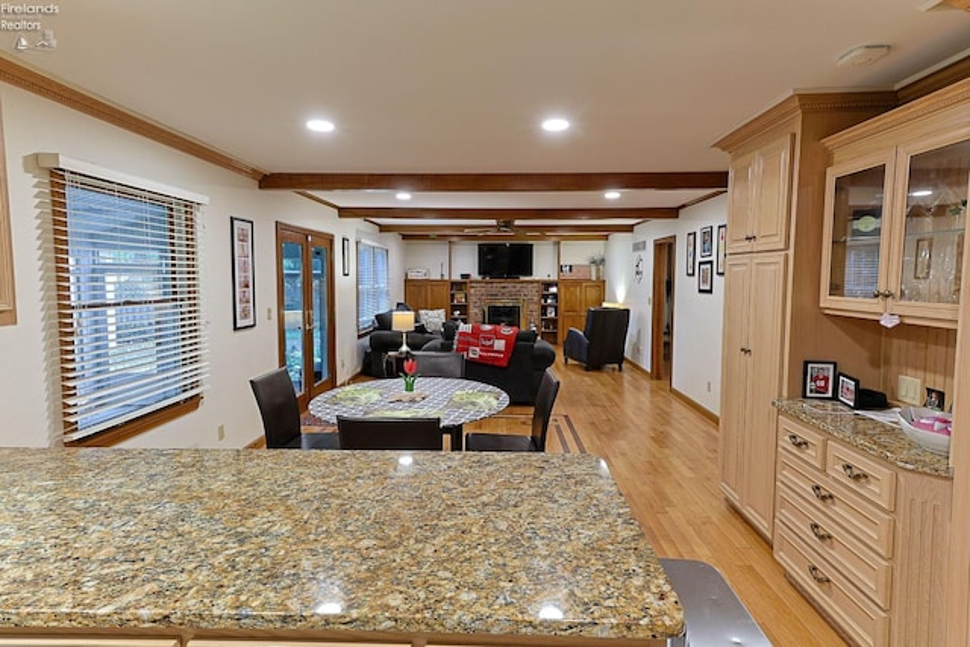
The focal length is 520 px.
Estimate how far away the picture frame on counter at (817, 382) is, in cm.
260.2
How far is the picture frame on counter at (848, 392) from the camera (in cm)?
247.9
